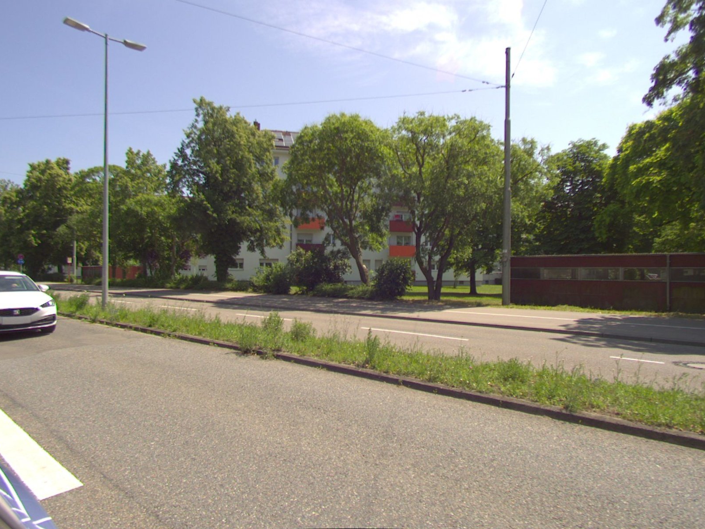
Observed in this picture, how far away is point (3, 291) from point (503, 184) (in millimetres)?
19202

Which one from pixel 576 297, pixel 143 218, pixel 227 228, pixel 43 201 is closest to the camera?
pixel 576 297

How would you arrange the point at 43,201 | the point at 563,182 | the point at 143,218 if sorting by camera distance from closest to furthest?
1. the point at 563,182
2. the point at 143,218
3. the point at 43,201

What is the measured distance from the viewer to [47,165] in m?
61.7

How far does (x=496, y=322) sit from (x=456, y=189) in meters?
8.45

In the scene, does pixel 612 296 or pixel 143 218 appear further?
pixel 143 218

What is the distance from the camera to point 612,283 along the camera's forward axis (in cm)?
1783

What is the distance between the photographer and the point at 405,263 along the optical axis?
21.7m

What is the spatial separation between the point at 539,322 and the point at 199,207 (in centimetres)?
2365

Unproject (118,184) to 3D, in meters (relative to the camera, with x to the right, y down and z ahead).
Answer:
(-24.68, -8.24, 46.56)

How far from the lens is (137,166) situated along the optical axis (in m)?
40.2

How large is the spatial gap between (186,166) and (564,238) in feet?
85.4

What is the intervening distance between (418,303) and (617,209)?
16779 millimetres

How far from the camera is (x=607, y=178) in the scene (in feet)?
88.1

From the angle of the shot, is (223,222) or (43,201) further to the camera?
(43,201)

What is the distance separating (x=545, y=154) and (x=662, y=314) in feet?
35.5

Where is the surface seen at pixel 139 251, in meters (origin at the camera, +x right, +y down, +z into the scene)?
(-20.56, -1.22, 42.68)

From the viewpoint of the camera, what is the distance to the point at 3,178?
79410 millimetres

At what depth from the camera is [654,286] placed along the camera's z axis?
16894mm

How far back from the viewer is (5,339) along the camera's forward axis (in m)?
8.26

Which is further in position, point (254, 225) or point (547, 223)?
point (254, 225)

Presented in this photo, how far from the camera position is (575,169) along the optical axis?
30148 mm

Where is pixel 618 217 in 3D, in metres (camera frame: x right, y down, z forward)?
(16.05, -2.73, 26.39)
